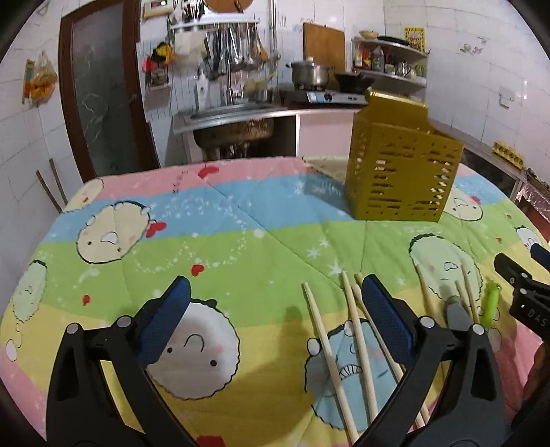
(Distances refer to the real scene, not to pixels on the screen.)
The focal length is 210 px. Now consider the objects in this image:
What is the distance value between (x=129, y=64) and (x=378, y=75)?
207.9 centimetres

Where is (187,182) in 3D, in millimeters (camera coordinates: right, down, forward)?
(-153, -64, 348)

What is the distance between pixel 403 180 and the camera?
0.752 feet

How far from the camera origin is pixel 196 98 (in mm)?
1177

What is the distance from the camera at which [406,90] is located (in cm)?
150.8

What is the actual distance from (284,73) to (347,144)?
71.6cm

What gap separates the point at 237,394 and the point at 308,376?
5.3cm

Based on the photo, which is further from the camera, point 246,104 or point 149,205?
point 246,104

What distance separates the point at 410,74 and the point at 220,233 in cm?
208.1

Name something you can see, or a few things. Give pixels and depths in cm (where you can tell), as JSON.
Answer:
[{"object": "sink counter", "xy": [234, 113], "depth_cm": 93.9}, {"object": "green-handled utensil", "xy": [492, 303]}, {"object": "dark door", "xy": [103, 103]}, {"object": "grey spoon", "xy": [457, 309]}, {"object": "yellow slotted utensil holder", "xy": [402, 172], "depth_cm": 22.3}]

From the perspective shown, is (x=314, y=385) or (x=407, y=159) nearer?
(x=314, y=385)

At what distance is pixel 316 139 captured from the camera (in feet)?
3.875

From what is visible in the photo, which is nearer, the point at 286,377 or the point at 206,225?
the point at 286,377

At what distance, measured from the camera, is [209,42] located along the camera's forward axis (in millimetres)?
969

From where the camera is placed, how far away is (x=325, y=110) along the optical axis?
1.027m

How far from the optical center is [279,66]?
1270 mm

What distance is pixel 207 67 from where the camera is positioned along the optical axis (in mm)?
1077

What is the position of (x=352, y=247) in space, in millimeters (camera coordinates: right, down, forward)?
(87, 32, 226)
